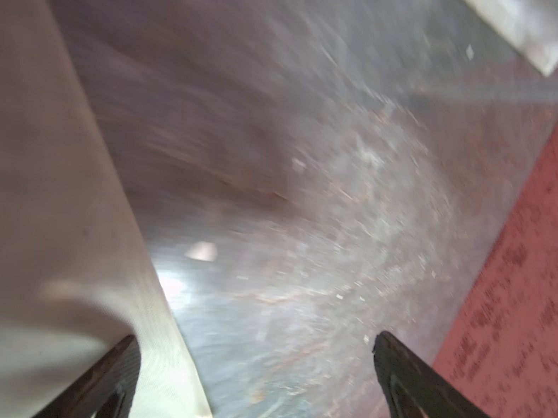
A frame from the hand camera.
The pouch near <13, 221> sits 6.4 centimeters from the camera.
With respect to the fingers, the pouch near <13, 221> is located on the left.
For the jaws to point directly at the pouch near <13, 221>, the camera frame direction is up.
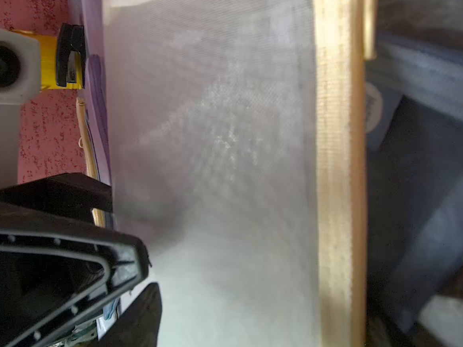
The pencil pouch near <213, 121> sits 10.7 centimeters from the camera.
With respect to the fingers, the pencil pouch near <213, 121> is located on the left.
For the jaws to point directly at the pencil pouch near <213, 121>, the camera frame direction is up.
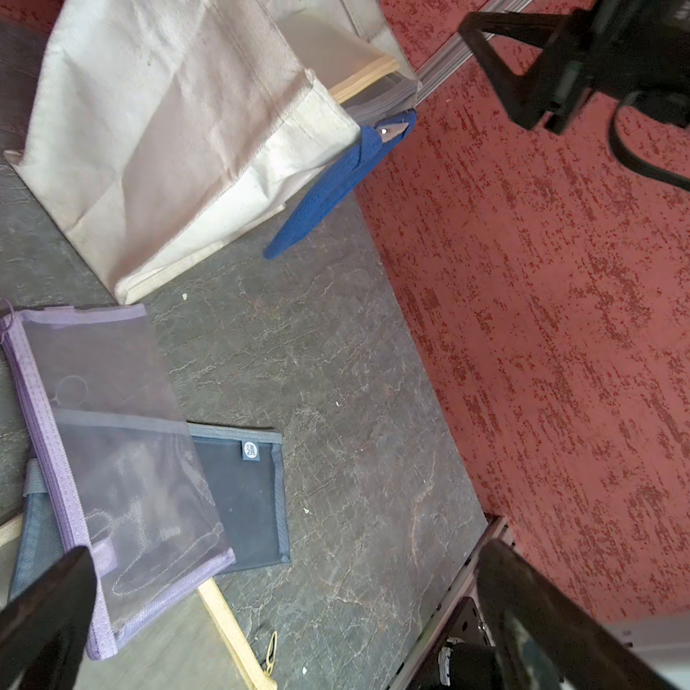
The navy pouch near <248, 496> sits 36.9 centimeters from the camera.
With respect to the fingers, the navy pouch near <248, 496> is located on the left.
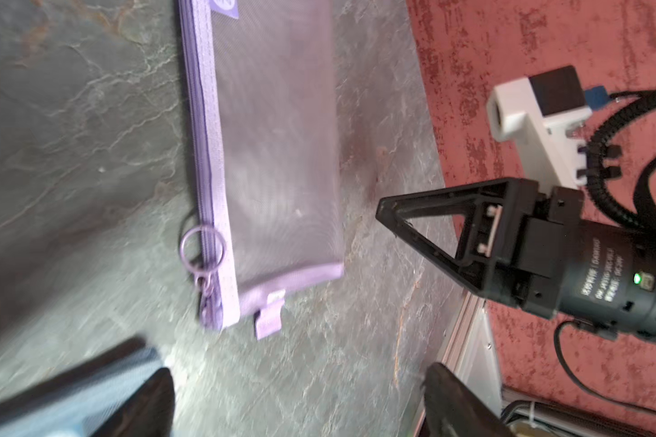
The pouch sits 20.2 centimeters from the camera.
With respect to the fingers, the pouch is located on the left.
